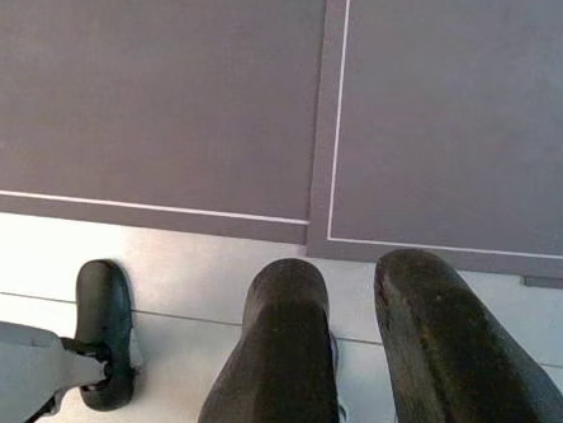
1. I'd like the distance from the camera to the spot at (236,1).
0.610 m
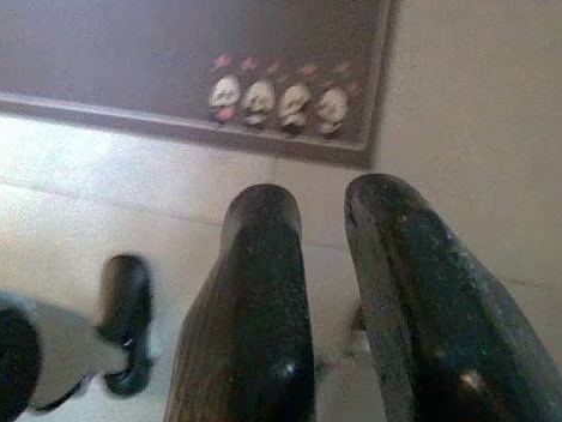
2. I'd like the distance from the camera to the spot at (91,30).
0.658 m
